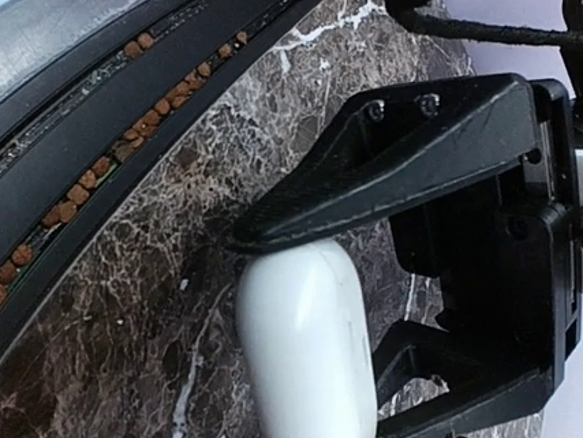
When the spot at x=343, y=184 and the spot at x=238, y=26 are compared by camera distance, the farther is the spot at x=238, y=26.
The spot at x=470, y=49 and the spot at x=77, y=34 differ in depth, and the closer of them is the spot at x=77, y=34.
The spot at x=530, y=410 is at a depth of 135 mm.
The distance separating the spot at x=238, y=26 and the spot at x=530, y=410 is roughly 226 mm.
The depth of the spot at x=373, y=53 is 352 mm.
